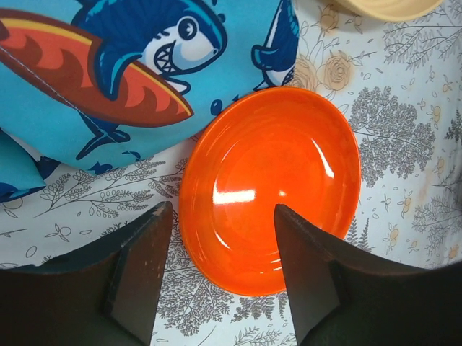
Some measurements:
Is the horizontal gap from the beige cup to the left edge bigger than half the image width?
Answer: Yes.
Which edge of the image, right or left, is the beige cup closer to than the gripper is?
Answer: Right.
